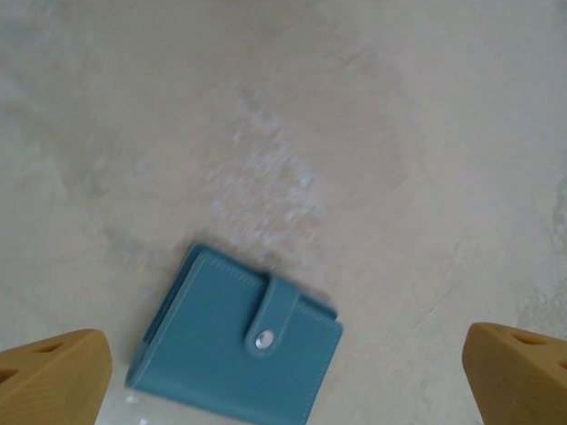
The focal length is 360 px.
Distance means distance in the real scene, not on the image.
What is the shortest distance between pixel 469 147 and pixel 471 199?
0.044 m

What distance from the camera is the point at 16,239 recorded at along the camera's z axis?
0.156m

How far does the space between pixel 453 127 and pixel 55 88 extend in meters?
0.272

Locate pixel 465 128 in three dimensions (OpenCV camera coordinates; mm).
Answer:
(149, -69, 293)

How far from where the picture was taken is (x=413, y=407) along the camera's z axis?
28.0cm

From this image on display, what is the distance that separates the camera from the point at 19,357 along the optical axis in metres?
0.075

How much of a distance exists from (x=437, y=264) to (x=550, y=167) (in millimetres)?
184

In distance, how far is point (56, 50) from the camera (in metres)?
0.160

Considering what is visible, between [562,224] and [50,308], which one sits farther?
[562,224]

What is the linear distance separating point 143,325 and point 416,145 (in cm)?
22.1

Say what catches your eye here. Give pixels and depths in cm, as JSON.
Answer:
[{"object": "metal snap", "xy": [262, 338], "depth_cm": 19.2}]

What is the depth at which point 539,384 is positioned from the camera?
0.225 ft

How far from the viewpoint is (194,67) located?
189 millimetres

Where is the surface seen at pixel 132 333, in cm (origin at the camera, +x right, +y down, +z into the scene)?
(-7.8, 6.2, 18.1)

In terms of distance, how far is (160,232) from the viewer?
0.185 metres

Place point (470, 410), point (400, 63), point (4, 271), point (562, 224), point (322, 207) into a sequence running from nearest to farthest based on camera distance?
point (4, 271)
point (322, 207)
point (400, 63)
point (470, 410)
point (562, 224)

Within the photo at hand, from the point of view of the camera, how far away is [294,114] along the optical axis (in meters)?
0.219

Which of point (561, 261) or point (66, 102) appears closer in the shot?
point (66, 102)
